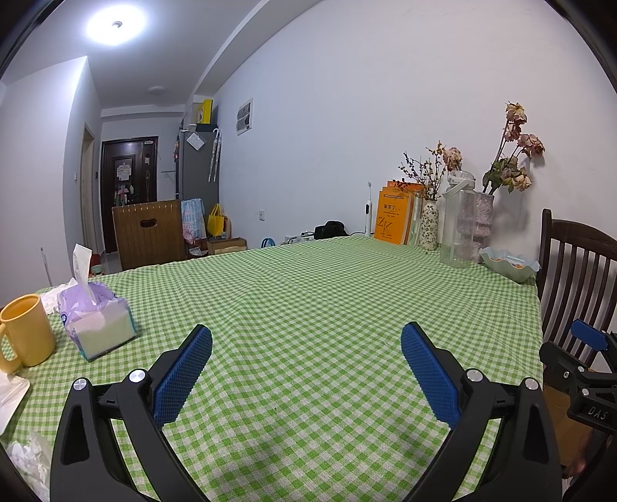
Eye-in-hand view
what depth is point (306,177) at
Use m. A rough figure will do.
Roughly 1.51 m.
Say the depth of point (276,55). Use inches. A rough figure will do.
61 in.
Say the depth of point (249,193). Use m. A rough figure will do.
2.18 m.
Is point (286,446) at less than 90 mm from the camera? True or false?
false
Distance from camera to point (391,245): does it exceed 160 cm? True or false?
false
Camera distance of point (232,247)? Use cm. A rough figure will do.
About 229 cm from the camera.
